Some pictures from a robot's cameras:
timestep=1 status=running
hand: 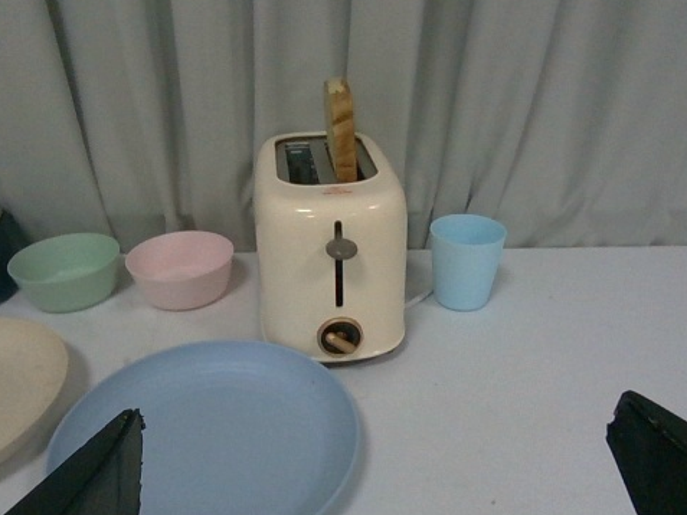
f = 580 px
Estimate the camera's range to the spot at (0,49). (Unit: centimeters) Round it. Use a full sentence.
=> The spot at (0,49) appears at a camera distance of 56 cm.
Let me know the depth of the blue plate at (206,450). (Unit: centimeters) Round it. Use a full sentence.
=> Looking through the camera, the blue plate at (206,450) is about 42 cm away.
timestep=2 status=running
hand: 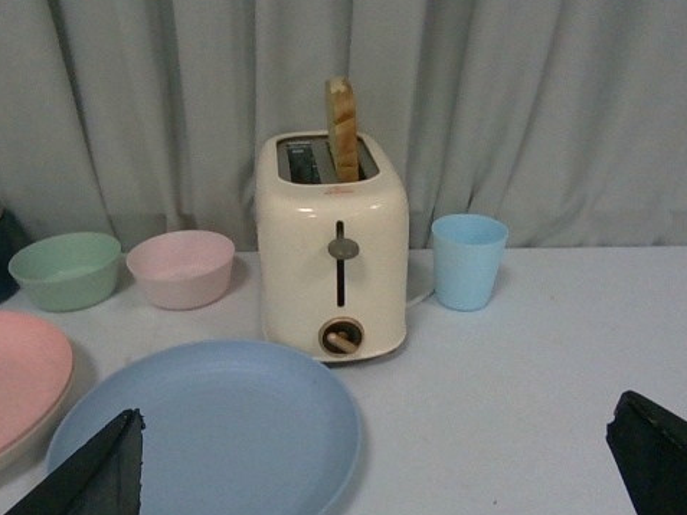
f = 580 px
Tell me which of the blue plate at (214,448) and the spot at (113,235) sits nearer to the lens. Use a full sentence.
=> In the depth comparison of the blue plate at (214,448) and the spot at (113,235), the closer one is the blue plate at (214,448).
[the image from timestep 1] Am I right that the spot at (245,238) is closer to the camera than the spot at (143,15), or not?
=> Nope
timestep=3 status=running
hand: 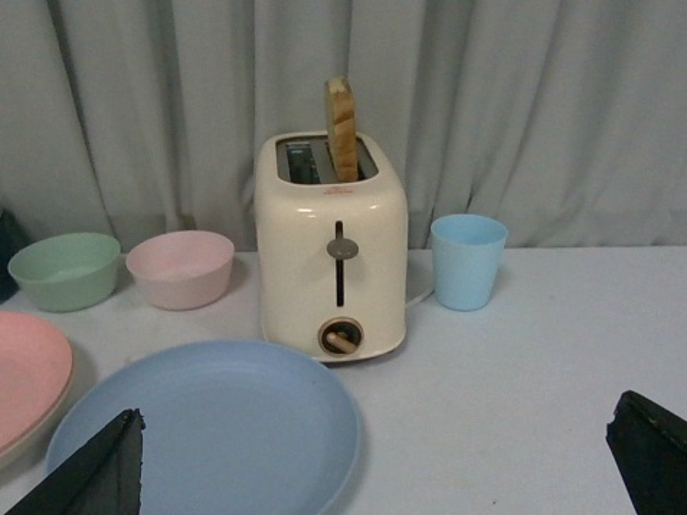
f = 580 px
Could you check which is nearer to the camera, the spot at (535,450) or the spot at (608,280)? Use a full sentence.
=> In the depth comparison of the spot at (535,450) and the spot at (608,280), the closer one is the spot at (535,450).
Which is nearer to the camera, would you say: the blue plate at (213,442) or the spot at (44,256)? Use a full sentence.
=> In the comparison between the blue plate at (213,442) and the spot at (44,256), the closer to the camera is the blue plate at (213,442).
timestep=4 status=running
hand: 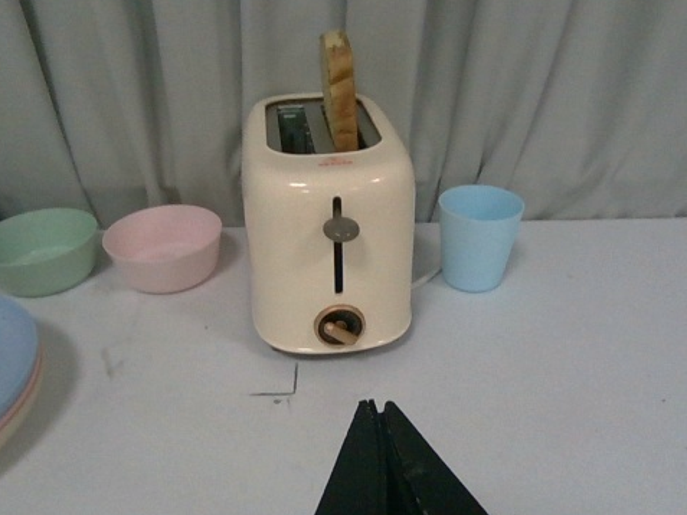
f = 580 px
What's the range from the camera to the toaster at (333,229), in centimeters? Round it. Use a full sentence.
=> The distance from the camera to the toaster at (333,229) is 38 cm.
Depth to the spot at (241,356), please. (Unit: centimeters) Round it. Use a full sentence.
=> From where the picture was taken, the spot at (241,356) is about 47 cm away.
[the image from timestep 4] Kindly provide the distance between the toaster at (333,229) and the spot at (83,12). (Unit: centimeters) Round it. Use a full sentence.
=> Going straight from the toaster at (333,229) to the spot at (83,12) covers 34 cm.
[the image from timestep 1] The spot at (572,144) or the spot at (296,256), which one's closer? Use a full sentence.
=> The nearer to the camera, of the spot at (296,256) and the spot at (572,144), is the spot at (296,256).
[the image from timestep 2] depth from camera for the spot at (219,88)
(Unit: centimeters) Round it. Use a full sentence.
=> The distance between the lens and the spot at (219,88) is 59 cm.
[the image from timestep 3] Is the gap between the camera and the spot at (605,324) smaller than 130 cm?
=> Yep
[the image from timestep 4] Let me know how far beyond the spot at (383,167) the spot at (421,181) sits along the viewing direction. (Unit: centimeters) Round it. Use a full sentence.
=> Along the optical axis, the spot at (421,181) is offset behind the spot at (383,167) by 23 cm.
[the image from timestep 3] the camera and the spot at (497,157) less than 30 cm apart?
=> Nope
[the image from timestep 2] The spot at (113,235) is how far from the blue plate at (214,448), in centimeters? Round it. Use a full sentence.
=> The blue plate at (214,448) and the spot at (113,235) sit about 37 cm from each other.
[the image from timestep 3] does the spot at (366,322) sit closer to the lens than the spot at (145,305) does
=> Yep
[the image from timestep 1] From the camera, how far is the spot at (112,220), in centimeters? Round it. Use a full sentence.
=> From where the picture was taken, the spot at (112,220) is about 68 cm away.
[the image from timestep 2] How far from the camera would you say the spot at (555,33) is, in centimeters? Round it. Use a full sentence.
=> The camera sees the spot at (555,33) at a depth of 59 cm.
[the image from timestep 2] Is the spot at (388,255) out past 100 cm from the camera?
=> Nope
